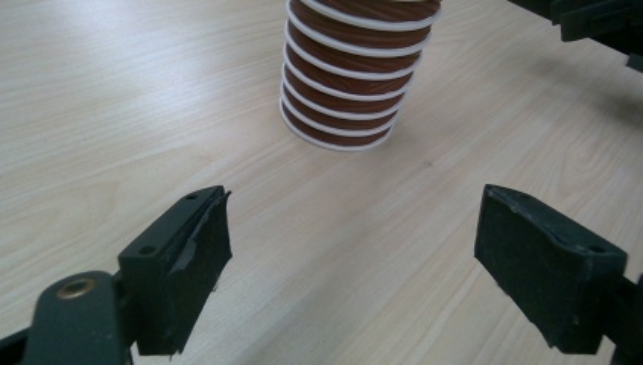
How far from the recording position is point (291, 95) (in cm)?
21.8

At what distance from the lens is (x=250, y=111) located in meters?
0.240

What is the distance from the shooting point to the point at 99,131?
8.12 inches

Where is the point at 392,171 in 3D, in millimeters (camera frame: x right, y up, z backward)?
(49, 8, -225)

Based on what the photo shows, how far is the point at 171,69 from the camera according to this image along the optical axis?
0.257 m

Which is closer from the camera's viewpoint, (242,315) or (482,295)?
(242,315)

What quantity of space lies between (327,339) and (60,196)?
0.516 feet

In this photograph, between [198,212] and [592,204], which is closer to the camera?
[198,212]

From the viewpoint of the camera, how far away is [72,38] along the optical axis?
0.863 feet

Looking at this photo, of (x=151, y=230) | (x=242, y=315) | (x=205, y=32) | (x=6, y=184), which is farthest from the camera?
(x=205, y=32)

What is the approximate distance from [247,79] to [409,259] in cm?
18.4

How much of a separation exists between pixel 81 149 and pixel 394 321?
20.2 centimetres

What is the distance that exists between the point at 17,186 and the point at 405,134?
9.49 inches

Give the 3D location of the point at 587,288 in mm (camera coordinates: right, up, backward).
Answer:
(51, -20, -63)

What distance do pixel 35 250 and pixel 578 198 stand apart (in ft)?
1.086

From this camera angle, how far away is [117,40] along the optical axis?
0.891ft

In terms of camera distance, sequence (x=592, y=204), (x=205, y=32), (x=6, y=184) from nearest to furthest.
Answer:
(x=6, y=184)
(x=592, y=204)
(x=205, y=32)

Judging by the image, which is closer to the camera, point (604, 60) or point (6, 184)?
point (6, 184)

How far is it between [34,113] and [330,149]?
0.626 ft

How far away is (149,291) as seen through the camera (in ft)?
0.211

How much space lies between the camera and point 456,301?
6.73 inches

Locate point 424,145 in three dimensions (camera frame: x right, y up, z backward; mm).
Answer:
(77, 28, -247)

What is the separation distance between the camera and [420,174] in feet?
0.743
